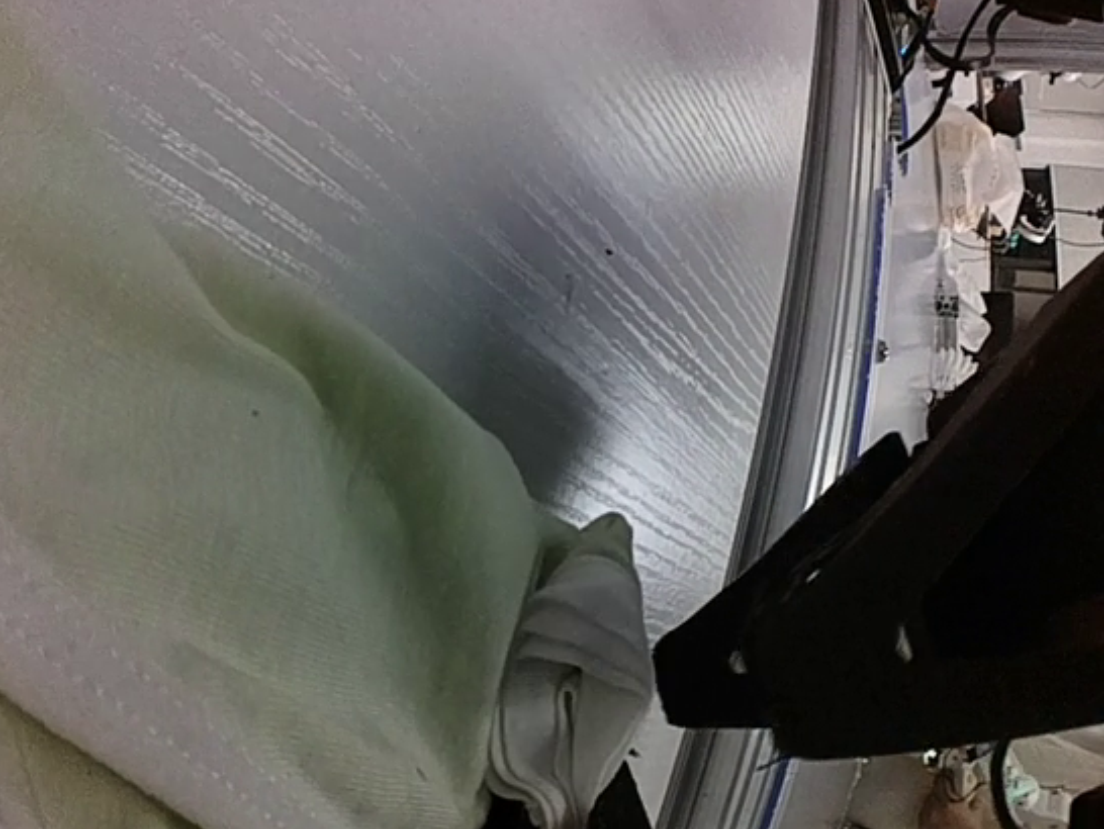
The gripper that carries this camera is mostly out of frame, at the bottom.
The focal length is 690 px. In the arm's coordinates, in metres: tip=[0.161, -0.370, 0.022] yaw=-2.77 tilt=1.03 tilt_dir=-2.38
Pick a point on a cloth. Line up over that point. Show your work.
Cloth: at (581, 676)
Going straight down, the gripper lands at: (469, 757)
Error right in the image ~ -0.003 m
Error up in the image ~ 0.023 m
Image right, in the arm's axes = (cos(yaw), sin(yaw)) = (cos(-2.77), sin(-2.77)) = (-0.932, -0.363)
Image up, in the arm's axes = (-sin(yaw), cos(yaw)) = (0.363, -0.932)
Move = error right * image right + error up * image up = -0.003 * (-0.932, -0.363) + 0.023 * (0.363, -0.932) = (0.011, -0.020) m
New position = tip + move = (0.161, -0.370) + (0.011, -0.020) = (0.172, -0.390) m
Distance to move = sqrt(0.011**2 + (-0.020)**2) = 0.023 m
Already lined up (within 0.02 m)? 0.023 >= 0.02, so no
